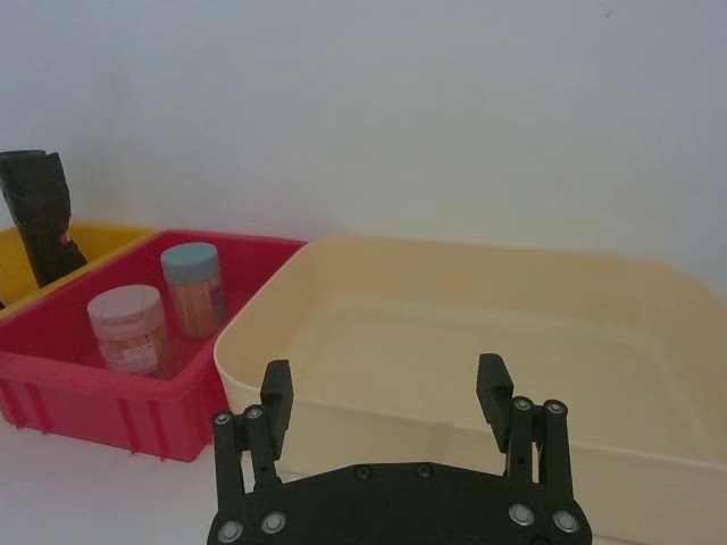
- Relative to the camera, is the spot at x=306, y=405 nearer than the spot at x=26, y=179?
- Yes
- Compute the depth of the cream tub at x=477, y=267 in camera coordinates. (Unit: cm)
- 44.7 centimeters
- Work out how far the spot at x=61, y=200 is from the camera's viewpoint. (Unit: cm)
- 44.0 centimeters
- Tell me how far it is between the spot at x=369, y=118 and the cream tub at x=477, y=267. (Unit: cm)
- 17.9 centimeters
